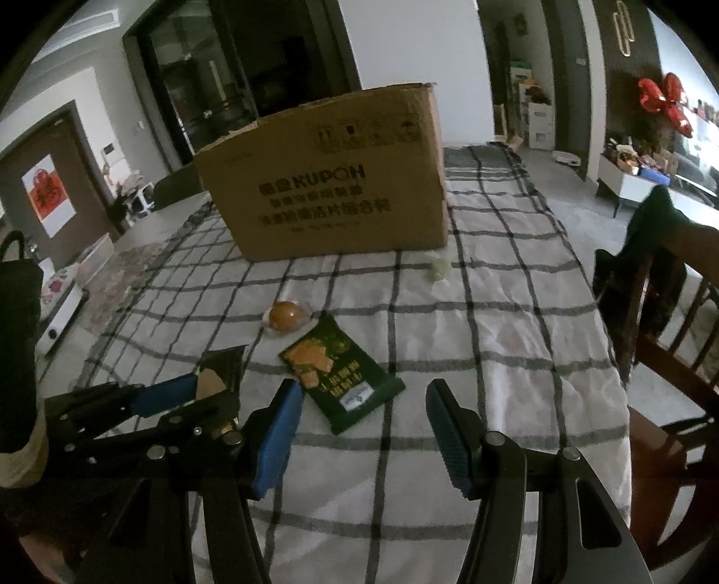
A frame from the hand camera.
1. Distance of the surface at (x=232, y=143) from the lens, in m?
Estimated at 0.198m.
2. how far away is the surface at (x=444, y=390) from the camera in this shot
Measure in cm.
It's roughly 10.6cm from the lens.
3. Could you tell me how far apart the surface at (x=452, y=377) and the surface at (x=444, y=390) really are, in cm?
Roughly 6.8cm.
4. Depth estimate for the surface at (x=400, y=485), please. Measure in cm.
About 13.0cm.
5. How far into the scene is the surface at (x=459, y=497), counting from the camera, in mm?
About 115mm.
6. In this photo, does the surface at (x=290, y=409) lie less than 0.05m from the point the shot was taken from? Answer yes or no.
No
